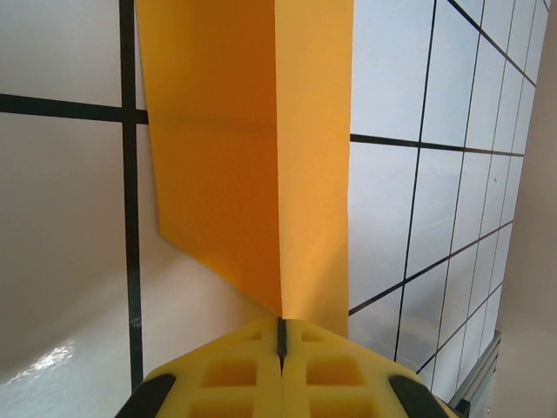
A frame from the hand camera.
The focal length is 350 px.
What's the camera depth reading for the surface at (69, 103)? about 8.5 cm
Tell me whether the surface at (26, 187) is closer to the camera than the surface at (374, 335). yep
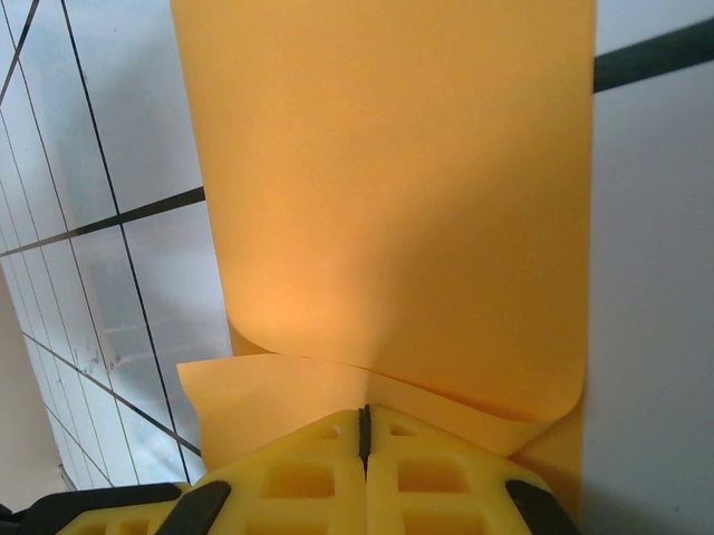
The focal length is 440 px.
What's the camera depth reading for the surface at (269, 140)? about 9.6 cm
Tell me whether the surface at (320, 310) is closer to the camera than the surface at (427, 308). nope
